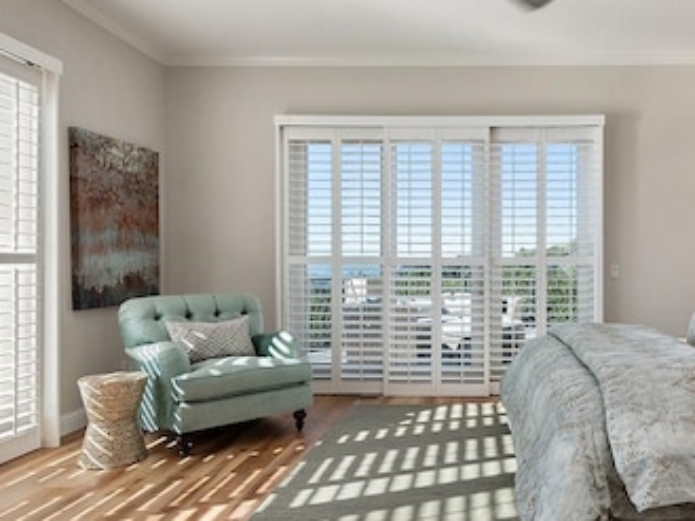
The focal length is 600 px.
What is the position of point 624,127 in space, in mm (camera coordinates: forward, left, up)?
(4702, -2277, 1094)

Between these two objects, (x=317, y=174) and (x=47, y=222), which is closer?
(x=47, y=222)

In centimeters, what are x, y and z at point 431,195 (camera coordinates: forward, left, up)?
(482, -70, 54)

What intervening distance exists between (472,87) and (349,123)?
1066 mm

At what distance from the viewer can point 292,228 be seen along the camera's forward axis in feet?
16.5

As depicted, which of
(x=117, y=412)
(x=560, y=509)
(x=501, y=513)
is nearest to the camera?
(x=560, y=509)

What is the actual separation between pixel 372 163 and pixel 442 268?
3.38ft

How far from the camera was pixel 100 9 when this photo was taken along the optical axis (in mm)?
4240

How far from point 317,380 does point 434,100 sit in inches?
98.7

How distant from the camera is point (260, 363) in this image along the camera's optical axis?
394 cm

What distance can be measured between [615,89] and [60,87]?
407cm

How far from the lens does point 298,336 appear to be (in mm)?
5045

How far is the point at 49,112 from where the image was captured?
390 centimetres

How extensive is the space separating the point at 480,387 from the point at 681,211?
7.13 ft

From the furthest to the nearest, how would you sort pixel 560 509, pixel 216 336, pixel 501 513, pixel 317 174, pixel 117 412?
pixel 317 174, pixel 216 336, pixel 117 412, pixel 501 513, pixel 560 509

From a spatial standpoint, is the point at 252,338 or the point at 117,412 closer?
the point at 117,412

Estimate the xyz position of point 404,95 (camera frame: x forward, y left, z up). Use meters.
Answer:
(4.96, -0.49, 1.38)

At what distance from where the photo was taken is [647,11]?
12.5ft

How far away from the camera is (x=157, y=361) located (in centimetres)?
369

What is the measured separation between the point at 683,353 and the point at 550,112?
2.95 meters

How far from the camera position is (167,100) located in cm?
528

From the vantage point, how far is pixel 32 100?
12.4ft
